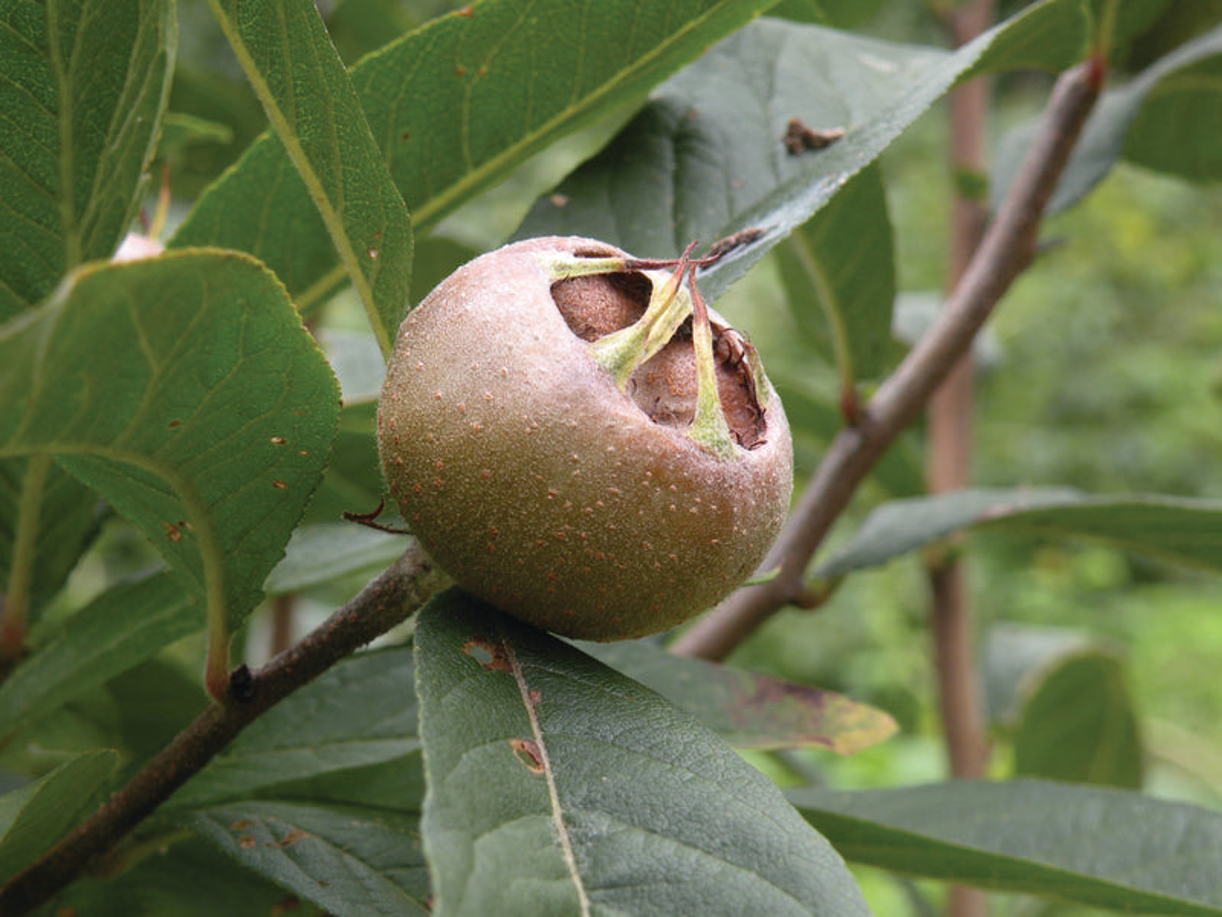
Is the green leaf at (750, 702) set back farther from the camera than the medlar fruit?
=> Yes
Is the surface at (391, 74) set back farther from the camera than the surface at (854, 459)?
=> No
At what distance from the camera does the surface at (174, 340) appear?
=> 13.6 cm
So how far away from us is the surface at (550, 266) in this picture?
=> 15.0 cm
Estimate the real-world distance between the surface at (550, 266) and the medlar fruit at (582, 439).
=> 1.7 cm
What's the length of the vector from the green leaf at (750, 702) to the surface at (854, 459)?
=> 4.9 cm
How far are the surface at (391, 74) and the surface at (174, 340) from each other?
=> 4.9 cm
